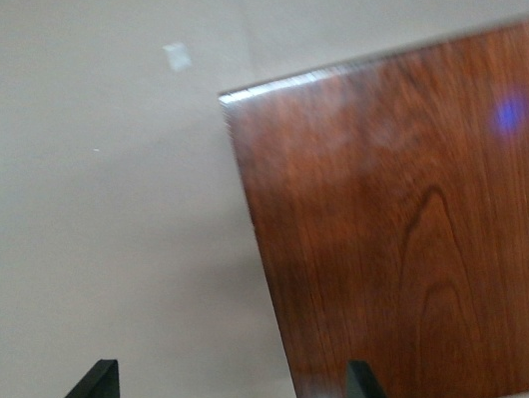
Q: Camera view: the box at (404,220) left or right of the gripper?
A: Right.
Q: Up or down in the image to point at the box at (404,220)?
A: Up.
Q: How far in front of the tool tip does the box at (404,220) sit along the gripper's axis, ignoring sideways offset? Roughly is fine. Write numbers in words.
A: One hundred seventy-four millimetres.
